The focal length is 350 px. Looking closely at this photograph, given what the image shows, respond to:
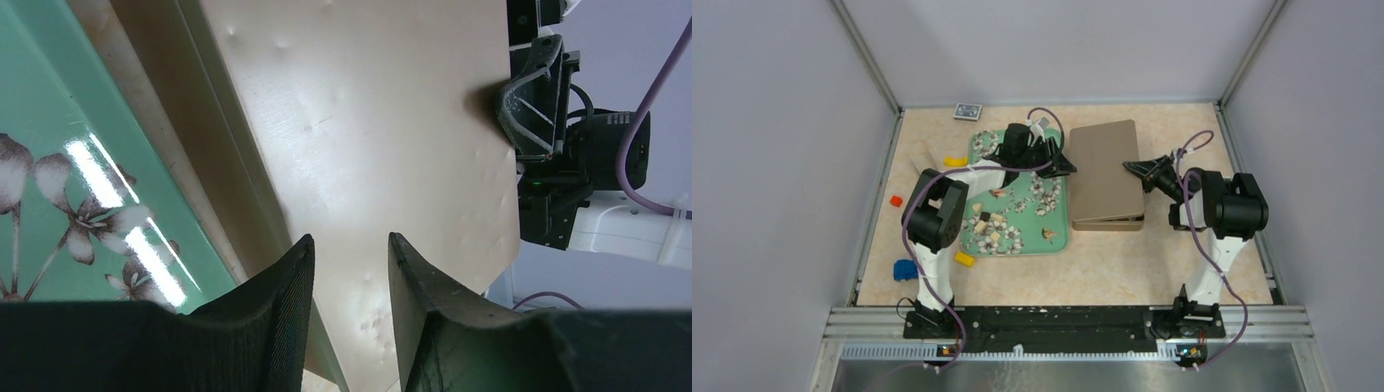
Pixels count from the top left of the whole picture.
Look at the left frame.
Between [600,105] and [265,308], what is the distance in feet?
2.190

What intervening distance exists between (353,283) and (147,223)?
109mm

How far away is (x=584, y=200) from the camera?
35.0 centimetres

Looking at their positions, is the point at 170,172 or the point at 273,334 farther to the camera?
the point at 170,172

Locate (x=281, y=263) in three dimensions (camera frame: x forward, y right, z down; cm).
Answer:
(10.8, -2.1, 2.1)

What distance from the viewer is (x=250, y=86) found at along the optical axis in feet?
0.458

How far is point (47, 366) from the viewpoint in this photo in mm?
30

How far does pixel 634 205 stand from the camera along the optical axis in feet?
1.097

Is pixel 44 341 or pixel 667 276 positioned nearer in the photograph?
pixel 44 341

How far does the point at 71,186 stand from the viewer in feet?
0.476

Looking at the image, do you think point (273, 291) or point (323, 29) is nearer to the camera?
point (273, 291)

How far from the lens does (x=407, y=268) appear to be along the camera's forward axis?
0.105m

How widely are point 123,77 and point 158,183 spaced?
0.051 m

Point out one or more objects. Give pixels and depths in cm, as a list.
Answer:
- lid (366, 122): 18.0 cm

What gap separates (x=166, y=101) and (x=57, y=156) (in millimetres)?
52

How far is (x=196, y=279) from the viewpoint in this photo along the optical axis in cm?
19.3

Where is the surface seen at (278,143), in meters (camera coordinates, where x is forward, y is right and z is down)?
(0.152, -0.032, -0.022)

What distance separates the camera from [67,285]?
0.146 meters
